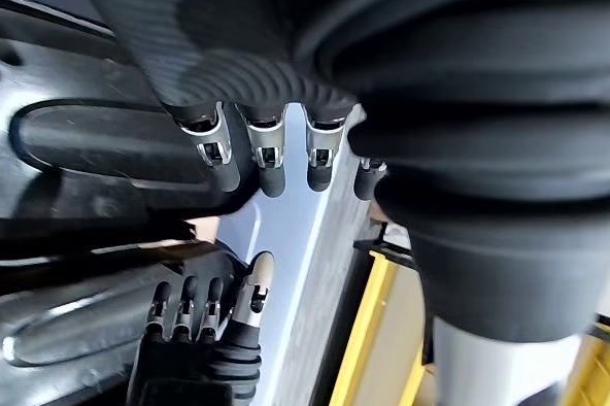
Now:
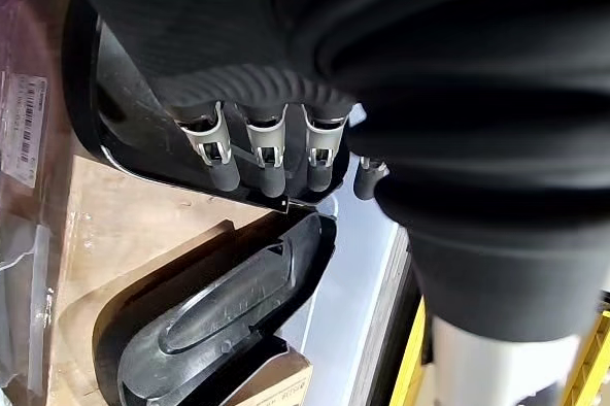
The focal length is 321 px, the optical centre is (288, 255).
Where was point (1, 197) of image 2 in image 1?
out of view
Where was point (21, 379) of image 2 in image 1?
out of view
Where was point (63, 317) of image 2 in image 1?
out of view
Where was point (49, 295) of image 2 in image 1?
out of view
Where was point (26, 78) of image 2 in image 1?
out of view
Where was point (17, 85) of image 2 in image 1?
out of view
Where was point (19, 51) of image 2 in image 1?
out of view
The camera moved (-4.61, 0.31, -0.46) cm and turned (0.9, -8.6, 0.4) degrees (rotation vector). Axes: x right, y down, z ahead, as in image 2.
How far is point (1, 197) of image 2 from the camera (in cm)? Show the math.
In image 1: out of view, so can't triangulate
Depth by eye ~ 26.0 cm
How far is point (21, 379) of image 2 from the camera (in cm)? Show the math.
In image 1: out of view, so can't triangulate
Depth by eye ~ 23.7 cm
